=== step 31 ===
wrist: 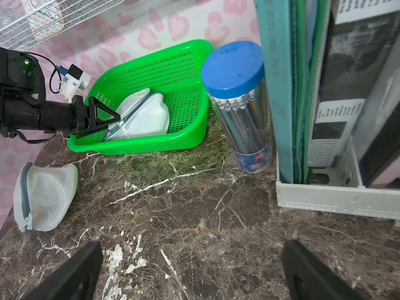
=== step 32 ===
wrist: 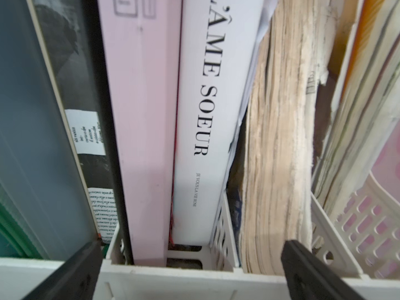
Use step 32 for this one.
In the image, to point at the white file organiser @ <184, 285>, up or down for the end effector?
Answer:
Down.
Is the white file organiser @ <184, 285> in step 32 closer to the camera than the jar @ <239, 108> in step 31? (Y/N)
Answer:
Y.
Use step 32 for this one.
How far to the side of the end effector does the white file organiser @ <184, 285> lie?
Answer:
Left: 0.4 cm.
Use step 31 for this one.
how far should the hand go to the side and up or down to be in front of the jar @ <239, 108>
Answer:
Right: 5.5 cm / up: 3.0 cm.
